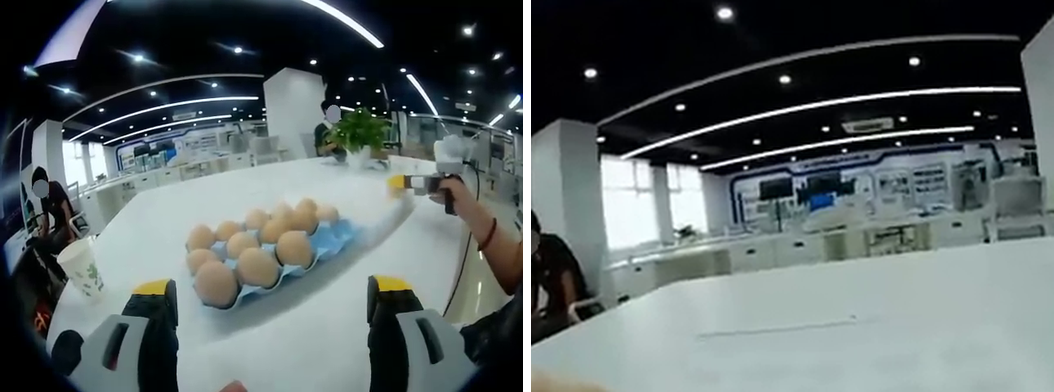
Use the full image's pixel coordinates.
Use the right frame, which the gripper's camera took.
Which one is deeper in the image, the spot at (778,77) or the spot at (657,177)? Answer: The spot at (657,177).
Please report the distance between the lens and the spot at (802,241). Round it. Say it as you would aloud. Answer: Two hundred seventy-eight centimetres.
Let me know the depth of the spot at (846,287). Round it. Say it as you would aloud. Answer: Seventy centimetres.
